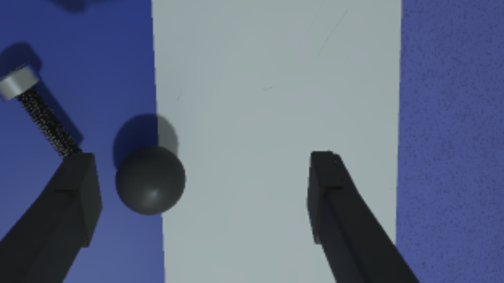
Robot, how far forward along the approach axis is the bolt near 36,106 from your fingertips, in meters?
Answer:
0.089 m in the pointing direction.
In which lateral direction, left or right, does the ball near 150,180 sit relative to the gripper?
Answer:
The answer is left.
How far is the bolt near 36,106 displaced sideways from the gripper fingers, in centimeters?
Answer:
9.3 cm left, roughly.
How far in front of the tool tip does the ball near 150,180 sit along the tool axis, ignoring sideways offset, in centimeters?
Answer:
7.3 cm forward.
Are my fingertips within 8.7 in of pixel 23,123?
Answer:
Yes
